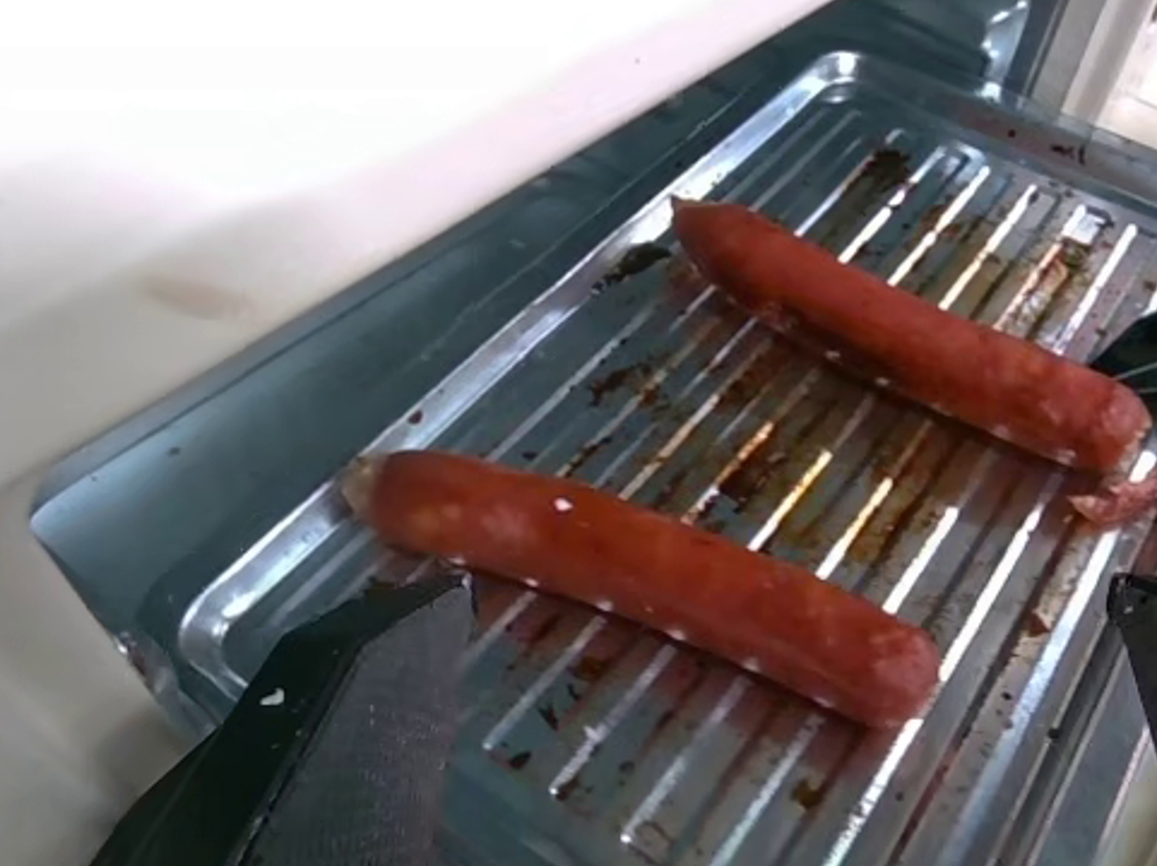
The span of the red sausage located at (552, 535) from edge to edge is 0.019m.
The longest measurement of the red sausage located at (552, 535) is around 0.115m.
Along the camera's viewing axis, the red sausage located at (552, 535) is 0.169m out.
